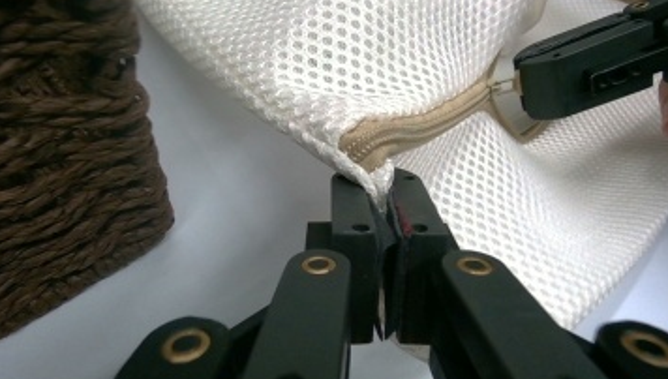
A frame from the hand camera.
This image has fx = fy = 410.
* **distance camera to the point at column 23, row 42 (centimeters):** 6.5
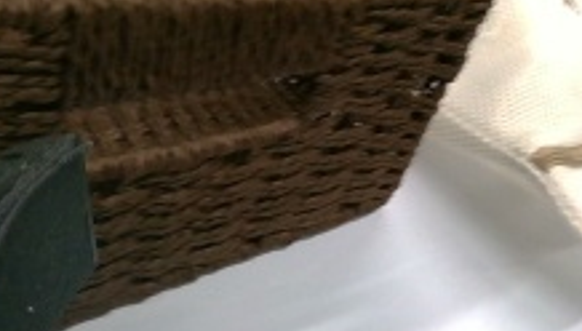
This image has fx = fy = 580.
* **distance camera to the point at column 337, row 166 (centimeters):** 23.7
